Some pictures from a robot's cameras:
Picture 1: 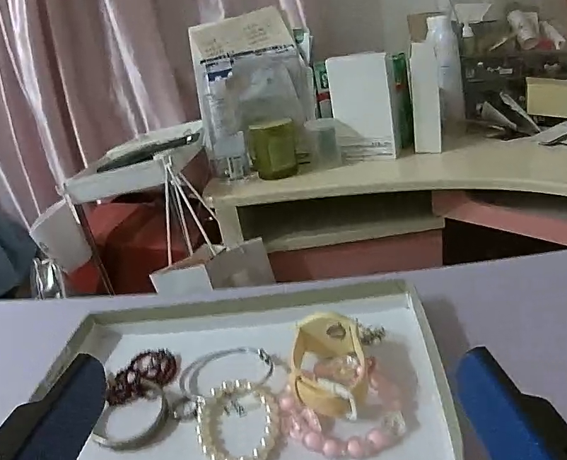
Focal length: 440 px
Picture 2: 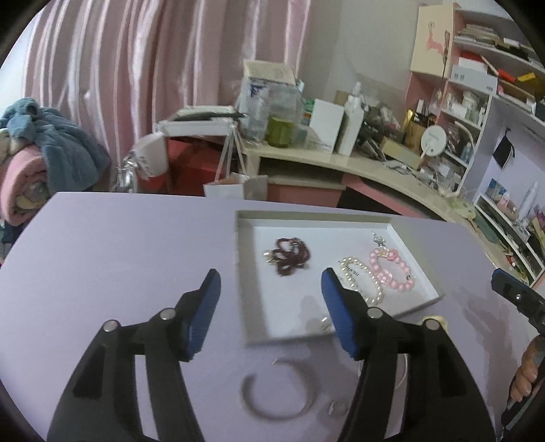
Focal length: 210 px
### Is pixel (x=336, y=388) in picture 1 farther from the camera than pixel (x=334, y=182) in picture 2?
Nope

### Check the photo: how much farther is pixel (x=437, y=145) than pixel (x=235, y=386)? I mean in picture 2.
575 mm

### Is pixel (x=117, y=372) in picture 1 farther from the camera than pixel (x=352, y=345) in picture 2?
Yep

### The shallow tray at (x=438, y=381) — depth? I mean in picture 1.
258 mm

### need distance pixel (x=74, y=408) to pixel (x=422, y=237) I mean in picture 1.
709 mm

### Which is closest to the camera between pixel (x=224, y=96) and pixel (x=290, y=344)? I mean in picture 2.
Pixel (x=290, y=344)

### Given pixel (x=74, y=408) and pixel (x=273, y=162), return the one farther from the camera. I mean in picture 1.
Pixel (x=273, y=162)

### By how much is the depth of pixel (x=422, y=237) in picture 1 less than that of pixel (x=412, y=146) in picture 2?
156 mm

